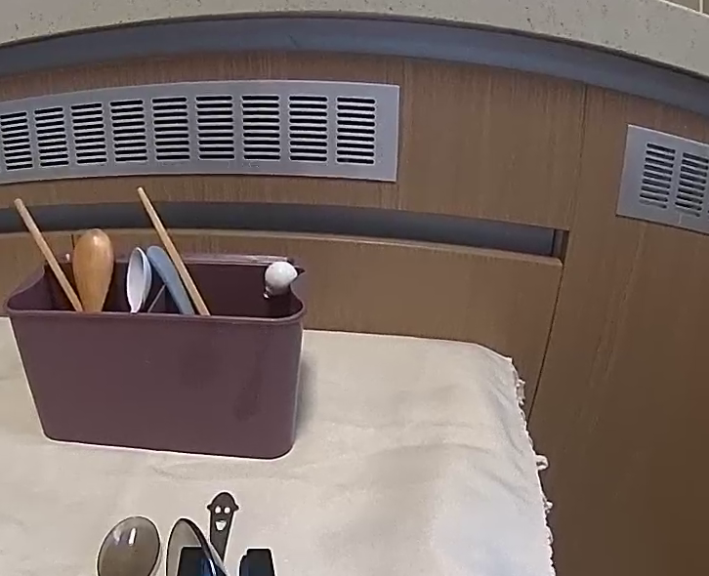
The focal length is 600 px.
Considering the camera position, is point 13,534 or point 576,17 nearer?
point 13,534

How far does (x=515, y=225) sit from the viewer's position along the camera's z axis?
506 mm

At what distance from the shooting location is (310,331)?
0.54 m

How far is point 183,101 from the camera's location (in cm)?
47.0

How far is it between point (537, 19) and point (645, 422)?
39.7 cm

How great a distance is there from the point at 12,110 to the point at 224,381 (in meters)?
0.34

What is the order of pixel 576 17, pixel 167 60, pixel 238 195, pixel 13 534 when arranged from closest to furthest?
pixel 13 534 → pixel 576 17 → pixel 167 60 → pixel 238 195

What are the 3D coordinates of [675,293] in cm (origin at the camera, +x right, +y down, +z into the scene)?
(30.5, -1.0, 51.3)

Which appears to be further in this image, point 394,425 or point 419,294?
point 419,294

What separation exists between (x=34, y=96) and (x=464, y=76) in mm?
363

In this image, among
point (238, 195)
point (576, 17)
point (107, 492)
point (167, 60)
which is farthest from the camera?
point (238, 195)

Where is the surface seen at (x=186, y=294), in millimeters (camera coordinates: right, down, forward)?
(-112, 3, 391)

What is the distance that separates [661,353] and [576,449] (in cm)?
13.5

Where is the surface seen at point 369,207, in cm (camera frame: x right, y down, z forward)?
(1.4, -6.7, 50.2)

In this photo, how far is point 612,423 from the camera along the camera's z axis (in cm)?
56.8

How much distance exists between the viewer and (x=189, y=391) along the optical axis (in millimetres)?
354

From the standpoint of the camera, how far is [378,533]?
0.32 metres

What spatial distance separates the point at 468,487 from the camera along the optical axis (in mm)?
352

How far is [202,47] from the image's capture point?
1.486ft

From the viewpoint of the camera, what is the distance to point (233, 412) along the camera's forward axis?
14.23 inches

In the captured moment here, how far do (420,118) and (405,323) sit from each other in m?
0.18

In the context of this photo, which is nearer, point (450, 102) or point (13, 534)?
point (13, 534)

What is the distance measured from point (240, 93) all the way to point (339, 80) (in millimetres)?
79
